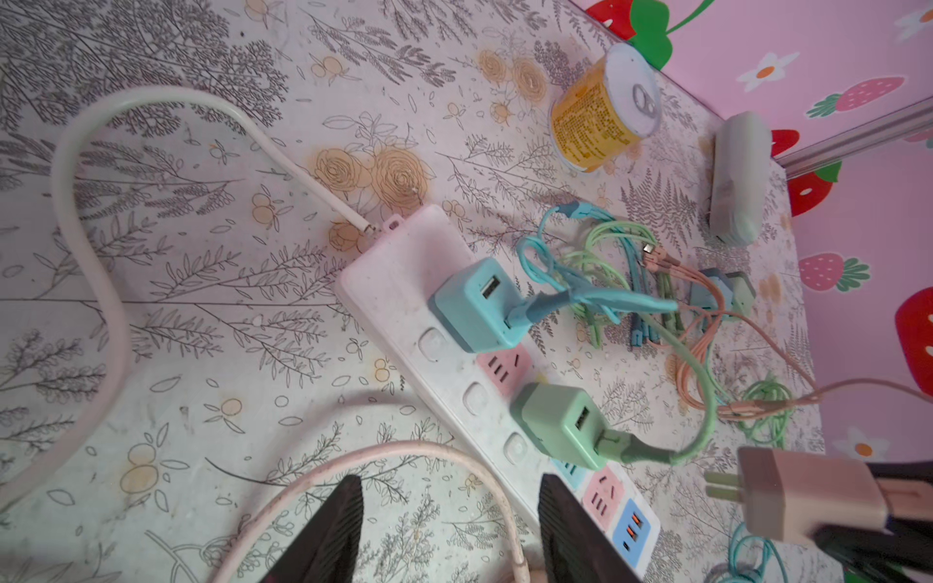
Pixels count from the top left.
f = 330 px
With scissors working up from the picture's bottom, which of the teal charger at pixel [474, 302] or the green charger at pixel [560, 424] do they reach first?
The green charger.

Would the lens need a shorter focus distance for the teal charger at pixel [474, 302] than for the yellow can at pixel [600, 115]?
Yes.

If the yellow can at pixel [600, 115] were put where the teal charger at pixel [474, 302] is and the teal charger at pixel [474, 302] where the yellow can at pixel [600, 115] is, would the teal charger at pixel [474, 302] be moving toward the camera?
No.

